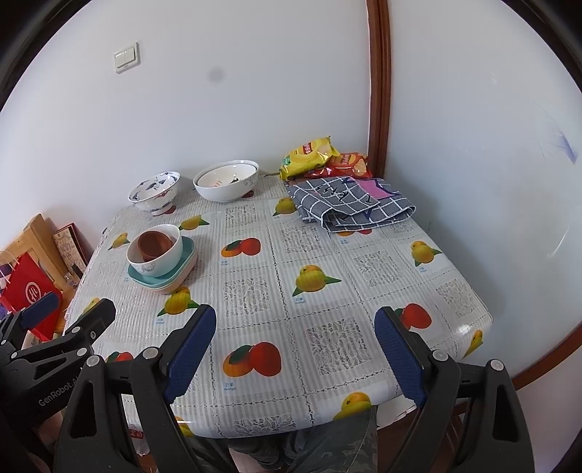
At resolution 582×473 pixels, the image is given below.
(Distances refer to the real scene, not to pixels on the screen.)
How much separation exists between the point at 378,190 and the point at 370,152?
1.067ft

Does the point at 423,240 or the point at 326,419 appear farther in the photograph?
the point at 423,240

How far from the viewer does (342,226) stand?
0.476 metres

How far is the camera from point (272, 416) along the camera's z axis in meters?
0.223

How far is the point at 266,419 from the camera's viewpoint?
0.723 feet

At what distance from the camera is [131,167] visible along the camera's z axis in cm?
58.9

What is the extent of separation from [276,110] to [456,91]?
21.22 inches

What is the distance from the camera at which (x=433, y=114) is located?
0.450 meters

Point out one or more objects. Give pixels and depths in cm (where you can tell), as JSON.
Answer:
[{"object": "blue-patterned bowl", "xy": [155, 191]}, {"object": "large white bowl", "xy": [226, 182]}, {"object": "folded checked cloth", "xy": [349, 202], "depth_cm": 52.1}, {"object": "fruit-print cloth", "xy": [327, 277], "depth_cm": 39.4}]

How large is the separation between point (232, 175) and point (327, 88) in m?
0.433

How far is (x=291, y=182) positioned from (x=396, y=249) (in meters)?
0.366

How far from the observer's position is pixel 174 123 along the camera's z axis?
55.6 centimetres

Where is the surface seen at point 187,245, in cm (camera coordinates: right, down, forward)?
(-21.8, -0.6, 41.4)

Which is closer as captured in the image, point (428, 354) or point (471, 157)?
point (428, 354)

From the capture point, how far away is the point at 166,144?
23.22 inches

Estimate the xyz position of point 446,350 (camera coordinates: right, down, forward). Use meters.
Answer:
(0.236, 0.160, 0.265)

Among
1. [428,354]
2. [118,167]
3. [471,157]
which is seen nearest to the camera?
[428,354]

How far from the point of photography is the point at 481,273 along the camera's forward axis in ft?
1.361
